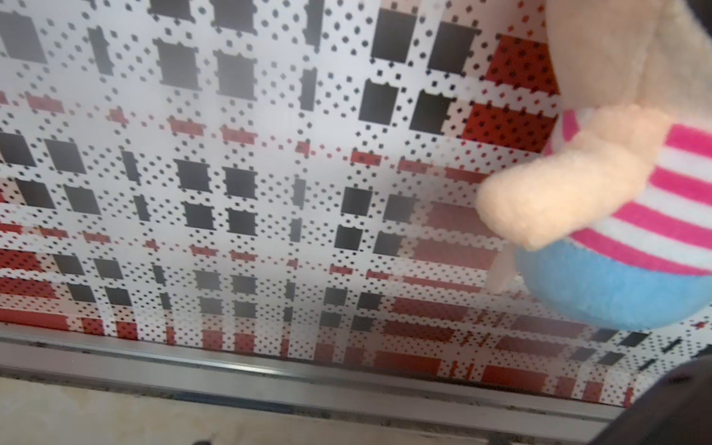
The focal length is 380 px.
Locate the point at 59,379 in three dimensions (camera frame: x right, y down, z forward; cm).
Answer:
(-23.7, 11.8, 28.8)

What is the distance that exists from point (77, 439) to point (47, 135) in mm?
200

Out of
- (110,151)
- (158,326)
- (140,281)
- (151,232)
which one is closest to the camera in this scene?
(110,151)

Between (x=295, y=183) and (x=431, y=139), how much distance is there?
0.292ft

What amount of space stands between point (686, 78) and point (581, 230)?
4.7cm

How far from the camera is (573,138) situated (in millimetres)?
134

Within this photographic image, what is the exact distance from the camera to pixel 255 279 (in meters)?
0.307

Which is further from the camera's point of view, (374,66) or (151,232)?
(151,232)

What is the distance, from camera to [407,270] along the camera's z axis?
0.299 metres

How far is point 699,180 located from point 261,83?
188 millimetres

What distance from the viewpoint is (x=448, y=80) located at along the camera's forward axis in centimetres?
20.5

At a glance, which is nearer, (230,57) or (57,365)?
(230,57)

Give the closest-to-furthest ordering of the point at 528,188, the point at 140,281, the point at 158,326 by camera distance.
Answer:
the point at 528,188
the point at 140,281
the point at 158,326

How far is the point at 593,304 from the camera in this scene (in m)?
0.136

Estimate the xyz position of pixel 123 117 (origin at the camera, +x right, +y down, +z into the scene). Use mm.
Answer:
(-136, -57, 220)

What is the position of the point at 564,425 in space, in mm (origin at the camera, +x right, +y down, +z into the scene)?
(201, 185, 361)

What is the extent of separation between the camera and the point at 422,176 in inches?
9.53

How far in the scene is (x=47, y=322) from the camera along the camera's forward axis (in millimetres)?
334

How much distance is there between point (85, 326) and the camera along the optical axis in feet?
1.111

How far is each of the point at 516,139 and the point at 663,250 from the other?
11.6cm

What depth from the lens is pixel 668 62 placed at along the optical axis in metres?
0.108

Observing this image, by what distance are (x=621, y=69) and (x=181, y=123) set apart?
0.691 ft

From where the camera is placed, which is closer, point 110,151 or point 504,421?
point 110,151
